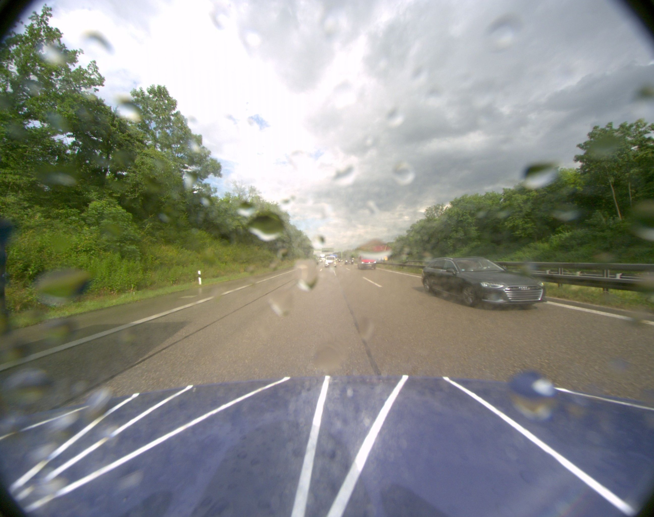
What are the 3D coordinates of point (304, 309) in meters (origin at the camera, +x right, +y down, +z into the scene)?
(-0.77, 1.60, 7.64)

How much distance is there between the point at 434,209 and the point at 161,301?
8262cm

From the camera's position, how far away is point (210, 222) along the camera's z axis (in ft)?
110

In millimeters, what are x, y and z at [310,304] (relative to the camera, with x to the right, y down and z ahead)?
(-637, 1569, 8244)

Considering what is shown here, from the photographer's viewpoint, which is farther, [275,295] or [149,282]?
[149,282]

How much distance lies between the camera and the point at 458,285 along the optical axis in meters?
7.51

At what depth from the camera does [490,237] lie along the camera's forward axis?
60.3 metres

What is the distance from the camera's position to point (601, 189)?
38.8m

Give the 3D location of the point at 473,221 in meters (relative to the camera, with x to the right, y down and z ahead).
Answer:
(37.86, -10.39, 59.82)

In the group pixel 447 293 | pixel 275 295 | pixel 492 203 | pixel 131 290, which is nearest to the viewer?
pixel 447 293

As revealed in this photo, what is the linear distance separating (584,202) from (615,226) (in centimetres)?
1769

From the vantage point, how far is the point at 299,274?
945 inches

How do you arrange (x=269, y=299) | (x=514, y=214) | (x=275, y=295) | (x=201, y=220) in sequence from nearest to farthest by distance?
(x=269, y=299) → (x=275, y=295) → (x=201, y=220) → (x=514, y=214)

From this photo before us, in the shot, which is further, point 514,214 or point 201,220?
point 514,214

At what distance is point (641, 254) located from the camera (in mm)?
24300

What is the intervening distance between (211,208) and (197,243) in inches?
319

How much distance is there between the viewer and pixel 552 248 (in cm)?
3523

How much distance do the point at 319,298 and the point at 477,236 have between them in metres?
64.5

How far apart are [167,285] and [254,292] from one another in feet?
26.6

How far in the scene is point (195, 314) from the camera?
7.32 m

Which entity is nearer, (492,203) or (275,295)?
(275,295)

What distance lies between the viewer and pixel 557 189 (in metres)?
39.7

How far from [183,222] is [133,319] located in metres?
22.7
